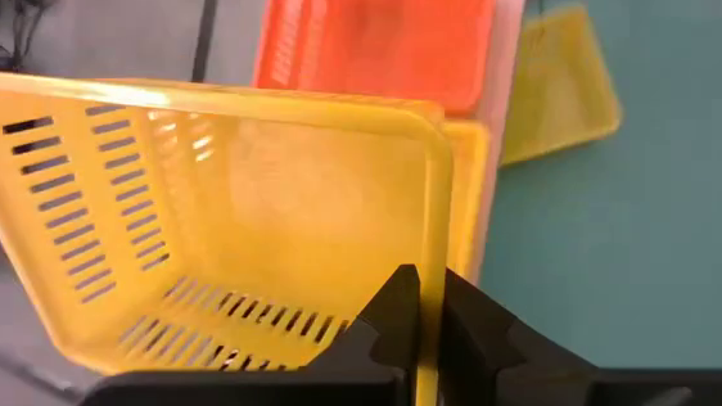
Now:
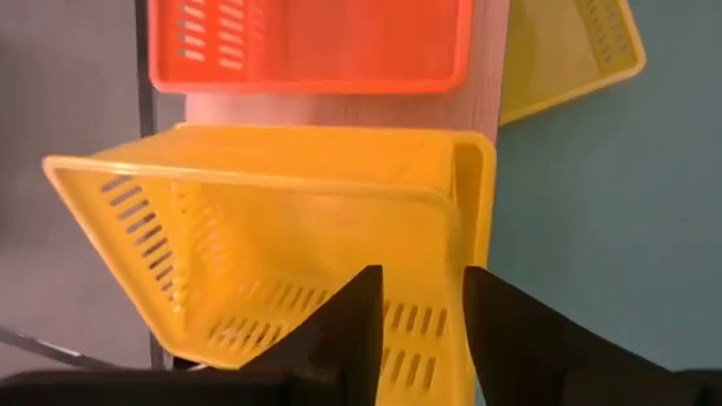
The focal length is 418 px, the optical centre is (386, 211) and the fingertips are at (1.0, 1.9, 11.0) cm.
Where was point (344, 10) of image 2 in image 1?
[392, 55]
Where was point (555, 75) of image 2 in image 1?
[551, 129]
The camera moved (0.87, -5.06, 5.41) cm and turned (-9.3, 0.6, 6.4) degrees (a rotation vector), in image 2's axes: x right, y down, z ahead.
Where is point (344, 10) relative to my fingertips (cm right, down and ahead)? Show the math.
Match in image 1: (392, 55)
Lens distortion: small
With the camera's turn undone = (392, 55) rotated by (9.3, -0.6, -6.4) degrees = (365, -27)
Parallax in y = -27 − 10 = -37 px
Pixels from centre = -27 − 211 = -238 px
Depth = (focal length × move down − pixels from centre × move ahead) ÷ parallax = (418 × (-5.06) − (-238) × 5.41) ÷ (-37) = (-2115.08 − (-1287.58)) ÷ (-37) = -827.5 ÷ (-37) = 22.4 cm
Right of the camera = (x − centre x) × depth ÷ focal length = (344 − 386) × 22.4 ÷ 418 = -2.3 cm
Down from the camera = (y − centre y) × depth ÷ focal length = (10 − 211) × 22.4 ÷ 418 = -10.8 cm
Offset = (right, down, depth) − fingertips = (-2.3, -10.8, 22.4) − (1.0, 1.9, 11.0) = (-3.3, -12.7, 11.4) cm
Is that point where the fingertips would close? no
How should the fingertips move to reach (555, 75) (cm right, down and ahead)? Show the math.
Match in image 1: (551, 129)
Lens distortion: small
With the camera's turn undone = (551, 129) rotated by (9.3, -0.6, -6.4) degrees = (540, 37)
Parallax in y = 37 − 75 = -38 px
Pixels from centre = 37 − 211 = -174 px
Depth = (focal length × move down − pixels from centre × move ahead) ÷ parallax = (418 × (-5.06) − (-174) × 5.41) ÷ (-38) = (-2115.08 − (-941.34)) ÷ (-38) = -1173.74 ÷ (-38) = 30.9 cm
Right of the camera = (x − centre x) × depth ÷ focal length = (555 − 386) × 30.9 ÷ 418 = 12.5 cm
Down from the camera = (y − centre y) × depth ÷ focal length = (75 − 211) × 30.9 ÷ 418 = -10.1 cm
Offset = (right, down, depth) − fingertips = (12.5, -10.1, 30.9) − (1.0, 1.9, 11.0) = (11.5, -12.0, 19.9) cm
Is that point where the fingertips would close? no
